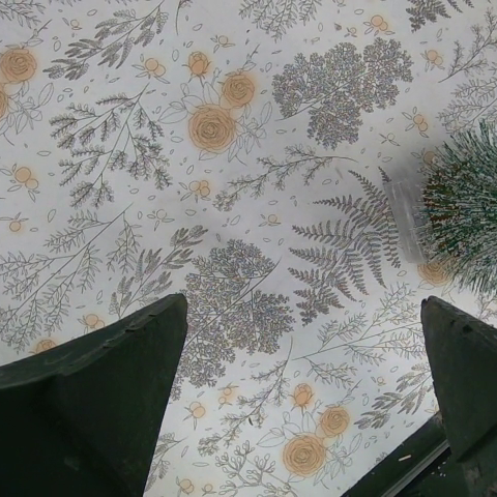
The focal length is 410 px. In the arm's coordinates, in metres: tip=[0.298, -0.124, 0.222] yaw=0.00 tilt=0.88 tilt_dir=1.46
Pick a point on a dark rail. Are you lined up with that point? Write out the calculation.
Dark rail: at (408, 456)
Spot straight below the gripper: (271, 274)
Gap right in the image ≈ 0.135 m
Gap up in the image ≈ -0.175 m
Image right, in the arm's axes = (cos(yaw), sin(yaw)) = (cos(0.00), sin(0.00)) = (1.000, 0.000)
Image up, in the arm's axes = (-sin(yaw), cos(yaw)) = (0.000, 1.000)
Move = gap right · image right + gap up · image up = 0.135 · (1.000, 0.000) + (-0.175) · (0.000, 1.000) = (0.135, -0.175) m
Goal = tip + move = (0.298, -0.124) + (0.135, -0.175) = (0.433, -0.299) m
Distance to move = √(0.135² + (-0.175)²) = 0.221 m
Lined up (within 0.02 m)? 0.221 ≥ 0.02, so no
